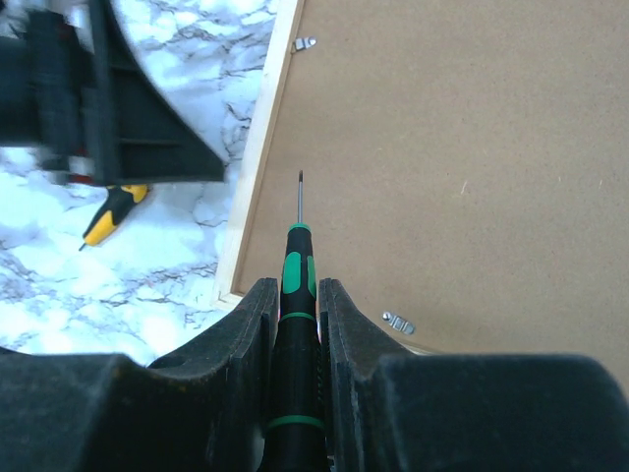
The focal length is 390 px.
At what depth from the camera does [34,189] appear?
1.218 feet

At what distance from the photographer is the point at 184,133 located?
0.24 m

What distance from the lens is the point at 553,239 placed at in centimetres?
22.9

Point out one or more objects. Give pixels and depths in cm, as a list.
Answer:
- black-and-green screwdriver (299, 265): 14.0 cm

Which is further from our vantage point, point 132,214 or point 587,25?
point 132,214

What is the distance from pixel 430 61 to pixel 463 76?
2.4 centimetres

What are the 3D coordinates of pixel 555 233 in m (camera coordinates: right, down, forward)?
(0.143, -0.003, 0.229)

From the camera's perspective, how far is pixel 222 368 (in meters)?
0.07

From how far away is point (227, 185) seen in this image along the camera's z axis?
0.31 meters

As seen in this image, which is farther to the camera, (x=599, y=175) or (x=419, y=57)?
(x=419, y=57)

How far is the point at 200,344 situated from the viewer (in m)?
0.08

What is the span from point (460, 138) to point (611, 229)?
0.10m

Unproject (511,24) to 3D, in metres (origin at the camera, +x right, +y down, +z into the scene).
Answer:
(0.123, -0.135, 0.241)

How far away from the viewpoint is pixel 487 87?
0.797ft

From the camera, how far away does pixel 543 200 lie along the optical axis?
231 mm

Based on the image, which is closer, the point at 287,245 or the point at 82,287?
the point at 287,245

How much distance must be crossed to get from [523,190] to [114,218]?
1.024 ft

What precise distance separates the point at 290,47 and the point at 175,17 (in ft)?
0.41
